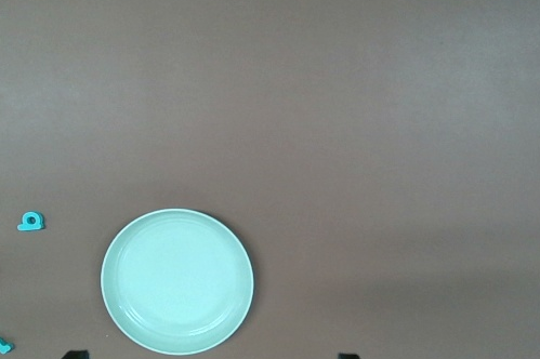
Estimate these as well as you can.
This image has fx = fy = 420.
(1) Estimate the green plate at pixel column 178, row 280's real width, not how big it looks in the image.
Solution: 20.0 cm
